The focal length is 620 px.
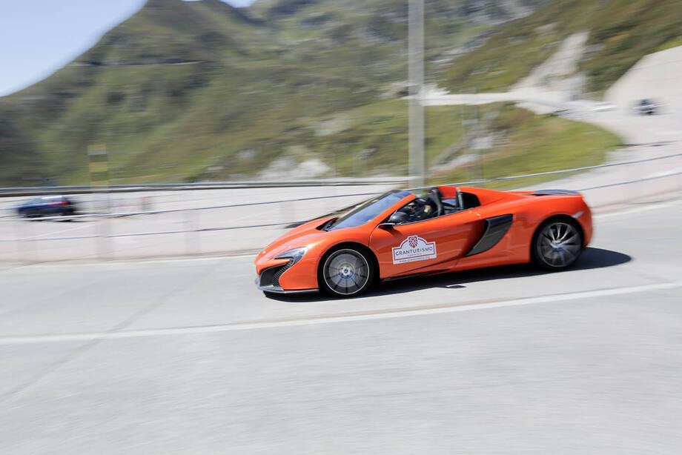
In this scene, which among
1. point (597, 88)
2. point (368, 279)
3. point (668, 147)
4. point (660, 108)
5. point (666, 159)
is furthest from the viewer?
point (597, 88)

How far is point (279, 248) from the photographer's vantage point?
23.8ft

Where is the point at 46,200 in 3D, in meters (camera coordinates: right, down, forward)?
(-14.57, -1.34, 30.89)

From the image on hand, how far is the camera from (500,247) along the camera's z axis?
7.11 meters

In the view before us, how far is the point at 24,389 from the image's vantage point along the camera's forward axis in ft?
16.2

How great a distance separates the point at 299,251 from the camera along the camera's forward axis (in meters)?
6.93

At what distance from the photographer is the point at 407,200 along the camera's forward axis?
7.22m

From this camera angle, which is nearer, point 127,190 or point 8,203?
point 8,203

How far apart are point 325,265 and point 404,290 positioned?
97cm

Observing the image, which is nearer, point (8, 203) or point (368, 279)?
point (368, 279)

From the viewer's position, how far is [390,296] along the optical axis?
6941 mm

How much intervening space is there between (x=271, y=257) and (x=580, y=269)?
365 centimetres

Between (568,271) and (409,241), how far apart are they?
1983 mm

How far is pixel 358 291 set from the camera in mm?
7000

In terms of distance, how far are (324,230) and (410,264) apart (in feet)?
3.65

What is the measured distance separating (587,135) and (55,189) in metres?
37.4

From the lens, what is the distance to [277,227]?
1418 cm

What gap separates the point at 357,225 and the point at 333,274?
622 millimetres

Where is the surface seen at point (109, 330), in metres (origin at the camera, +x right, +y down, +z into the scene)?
(-2.44, 1.08, 6.58)

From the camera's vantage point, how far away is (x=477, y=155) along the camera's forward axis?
5269 centimetres

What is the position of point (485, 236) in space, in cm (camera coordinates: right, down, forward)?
(164, 10, 708)

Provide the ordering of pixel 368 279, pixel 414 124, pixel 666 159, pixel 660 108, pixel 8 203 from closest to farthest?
pixel 368 279 < pixel 414 124 < pixel 666 159 < pixel 8 203 < pixel 660 108
